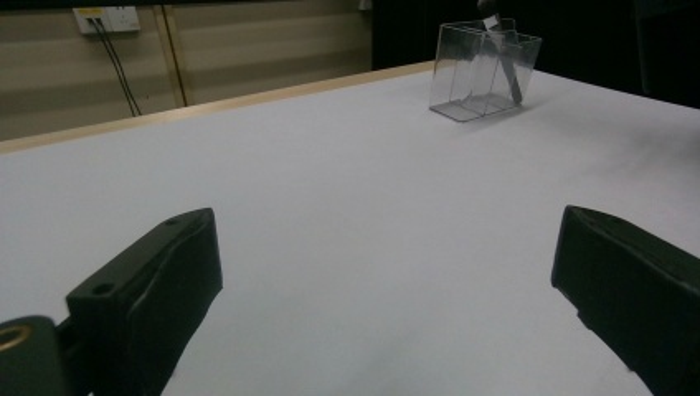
Weighing point (577,48) against point (431,58) for camera distance, the nearer is point (577,48).
Measured from the camera, point (337,116) is 432 millimetres away.
From the look of it, point (278,256) is 235 millimetres from the camera.
Of point (321,213) and point (157,86), the camera is closer to point (321,213).
